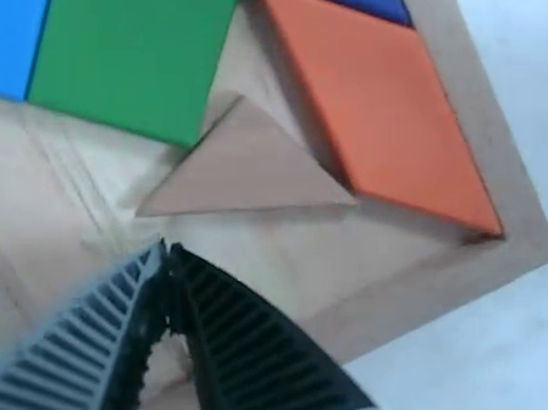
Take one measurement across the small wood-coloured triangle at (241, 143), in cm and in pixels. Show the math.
Physical span ≈ 2.3 cm
Opposite edges: (239, 99), (246, 209)
Span in pixels = sqrt((246 - 239)^2 + (209 - 99)^2) = 110 px
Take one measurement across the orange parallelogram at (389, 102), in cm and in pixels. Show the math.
Physical span ≈ 2.6 cm
Opposite edges: (325, 134), (438, 79)
Span in pixels = sqrt((438 - 325)^2 + (134 - 79)^2) = 126 px
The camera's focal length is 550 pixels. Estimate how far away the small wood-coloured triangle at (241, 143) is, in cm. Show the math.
Distance = focal length * physical span / span in pixels = 550 * 2.3 / 110 = 11.5 cm
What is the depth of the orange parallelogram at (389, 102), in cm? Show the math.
Distance = focal length * physical span / span in pixels = 550 * 2.6 / 126 = 11.3 cm
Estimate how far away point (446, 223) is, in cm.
13.0
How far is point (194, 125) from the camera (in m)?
0.115
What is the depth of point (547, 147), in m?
0.131
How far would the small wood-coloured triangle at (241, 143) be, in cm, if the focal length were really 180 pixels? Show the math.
Distance = focal length * physical span / span in pixels = 180 * 2.3 / 110 = 3.8 cm
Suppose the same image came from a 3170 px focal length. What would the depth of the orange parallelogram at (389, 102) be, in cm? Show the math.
Distance = focal length * physical span / span in pixels = 3170 * 2.6 / 126 = 65.4 cm
